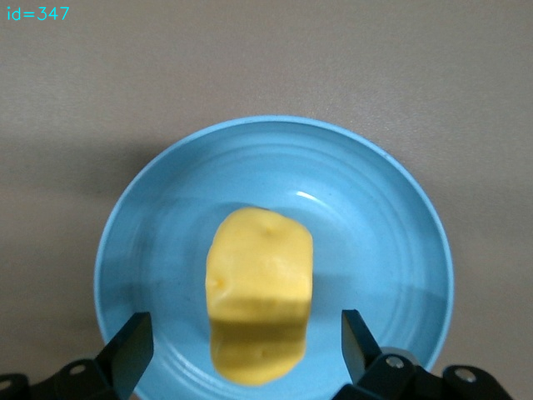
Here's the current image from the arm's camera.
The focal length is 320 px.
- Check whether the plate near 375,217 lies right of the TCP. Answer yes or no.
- Yes.
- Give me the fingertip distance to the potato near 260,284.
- Right now, the potato near 260,284 is 3 centimetres from the gripper tips.
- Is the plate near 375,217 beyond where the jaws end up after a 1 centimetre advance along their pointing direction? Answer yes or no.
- Yes.
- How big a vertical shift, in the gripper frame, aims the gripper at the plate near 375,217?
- Aligning the fingers with the plate near 375,217, as seen in the wrist camera, takes a vertical move of 5 centimetres up.
